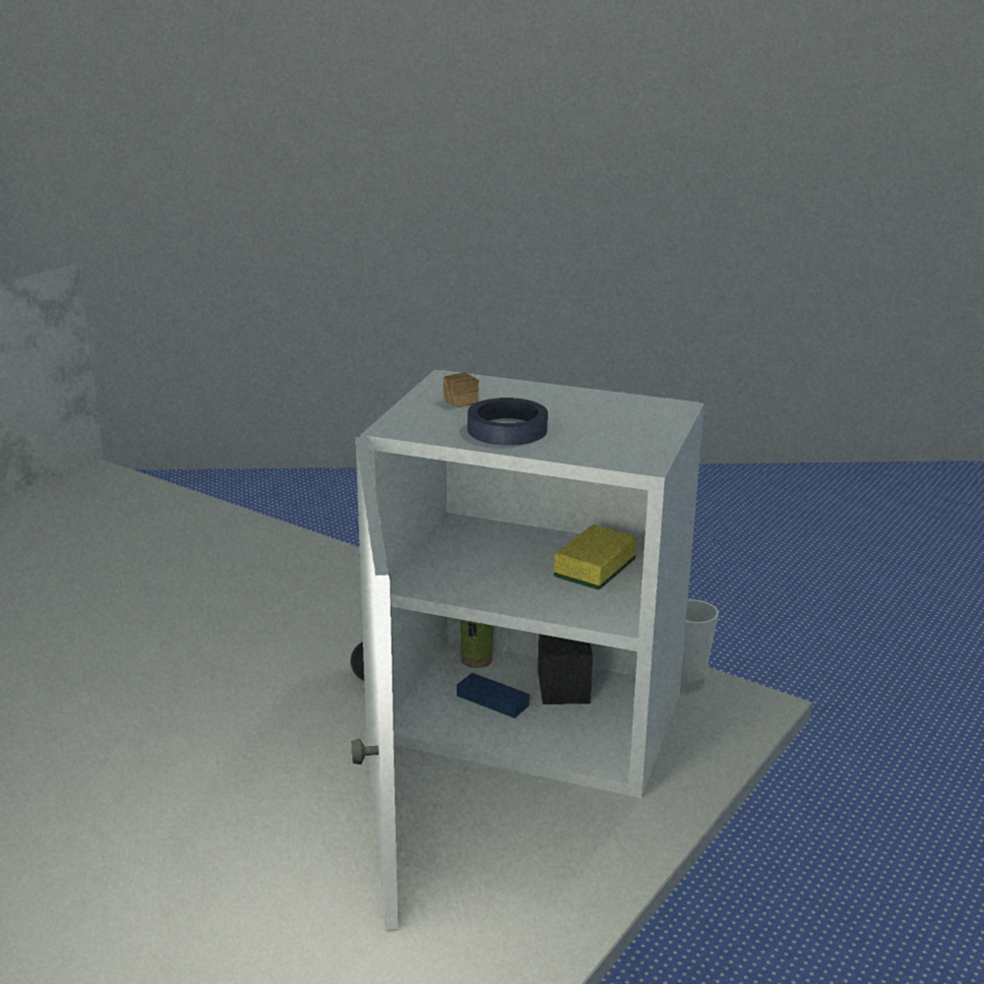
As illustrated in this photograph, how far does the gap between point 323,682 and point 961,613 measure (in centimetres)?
216.7

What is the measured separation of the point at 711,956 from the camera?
7.701 feet

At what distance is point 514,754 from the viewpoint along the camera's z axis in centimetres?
172.9

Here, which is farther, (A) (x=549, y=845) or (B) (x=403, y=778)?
(B) (x=403, y=778)

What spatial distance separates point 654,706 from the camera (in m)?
1.671

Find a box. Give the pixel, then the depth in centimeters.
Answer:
(564, 670), 181.2 centimeters

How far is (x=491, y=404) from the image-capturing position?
5.363 ft

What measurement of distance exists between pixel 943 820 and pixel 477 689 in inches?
53.18

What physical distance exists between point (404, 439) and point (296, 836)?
1.661 ft

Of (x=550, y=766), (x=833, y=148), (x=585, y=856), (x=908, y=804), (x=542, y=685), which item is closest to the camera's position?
(x=585, y=856)

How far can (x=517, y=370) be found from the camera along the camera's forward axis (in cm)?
419.2

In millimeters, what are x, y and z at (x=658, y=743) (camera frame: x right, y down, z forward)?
(225, 339, 1757)

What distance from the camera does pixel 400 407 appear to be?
1677 mm

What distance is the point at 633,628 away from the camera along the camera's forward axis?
63.21 inches

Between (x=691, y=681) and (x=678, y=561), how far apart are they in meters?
0.310

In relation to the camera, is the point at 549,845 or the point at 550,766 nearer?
the point at 549,845

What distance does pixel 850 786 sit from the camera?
2.798 meters

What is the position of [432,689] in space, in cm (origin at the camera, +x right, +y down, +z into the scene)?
(-8.5, 28.3, 186.7)
